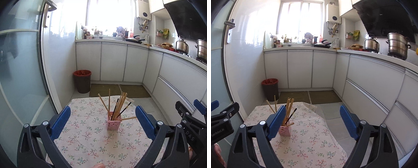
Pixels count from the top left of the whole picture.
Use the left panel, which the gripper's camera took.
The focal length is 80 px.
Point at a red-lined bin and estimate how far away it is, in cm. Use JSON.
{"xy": [82, 81], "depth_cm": 107.5}
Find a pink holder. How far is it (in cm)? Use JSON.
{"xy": [114, 122], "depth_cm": 38.2}
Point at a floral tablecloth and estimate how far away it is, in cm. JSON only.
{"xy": [82, 139], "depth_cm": 35.4}
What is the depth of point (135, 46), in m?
1.097
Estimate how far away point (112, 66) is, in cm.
127.0
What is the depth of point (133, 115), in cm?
52.5
